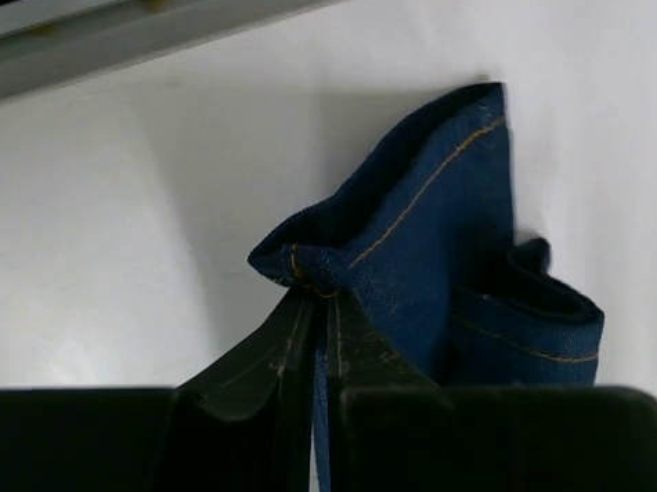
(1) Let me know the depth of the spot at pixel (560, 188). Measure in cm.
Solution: 26.0 centimeters
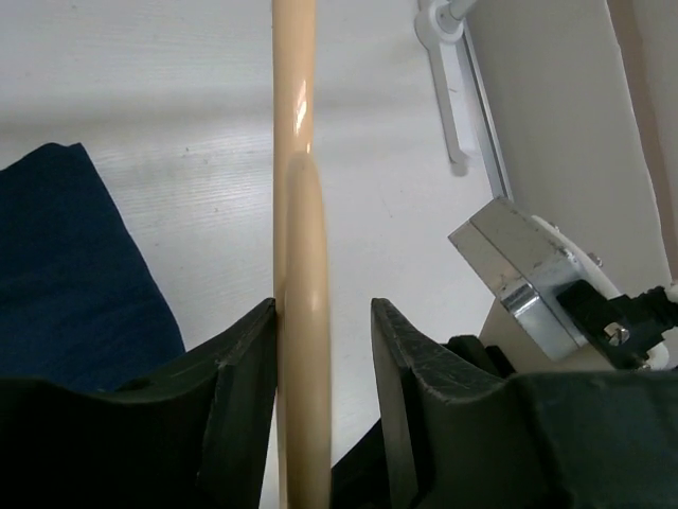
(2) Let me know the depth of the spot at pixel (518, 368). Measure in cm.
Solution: 15.2 centimeters
